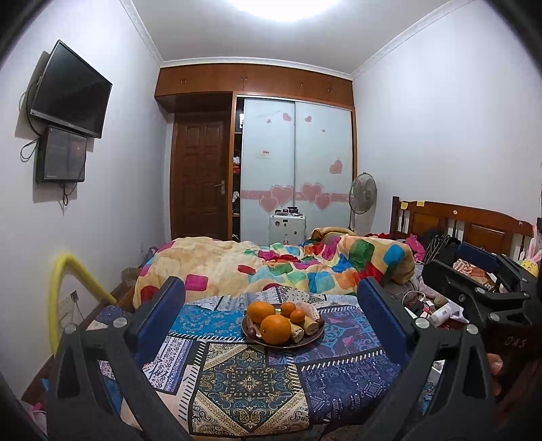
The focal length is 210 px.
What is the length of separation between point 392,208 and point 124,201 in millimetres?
2547

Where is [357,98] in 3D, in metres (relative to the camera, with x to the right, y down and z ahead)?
(1.117, -1.569, 2.241)

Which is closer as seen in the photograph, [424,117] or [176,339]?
[176,339]

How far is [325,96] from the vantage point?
2271 mm

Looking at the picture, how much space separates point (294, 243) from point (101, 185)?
1.83 m

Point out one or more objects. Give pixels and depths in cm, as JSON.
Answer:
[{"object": "patterned cloth", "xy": [251, 380], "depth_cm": 28.5}]

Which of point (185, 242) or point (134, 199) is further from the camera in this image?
point (134, 199)

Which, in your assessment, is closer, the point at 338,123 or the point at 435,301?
the point at 435,301

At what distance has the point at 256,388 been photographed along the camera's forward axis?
0.865 feet

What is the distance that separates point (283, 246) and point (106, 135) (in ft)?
5.44

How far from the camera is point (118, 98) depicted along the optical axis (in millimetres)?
1212

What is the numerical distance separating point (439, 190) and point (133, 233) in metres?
2.78

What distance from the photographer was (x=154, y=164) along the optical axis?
7.594ft

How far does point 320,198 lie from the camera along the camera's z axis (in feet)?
8.01

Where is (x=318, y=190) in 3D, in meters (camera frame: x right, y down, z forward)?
(0.550, -0.336, 2.429)

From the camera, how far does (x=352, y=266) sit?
0.93 meters

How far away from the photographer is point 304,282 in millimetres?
816

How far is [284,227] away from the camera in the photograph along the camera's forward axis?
2.04 meters
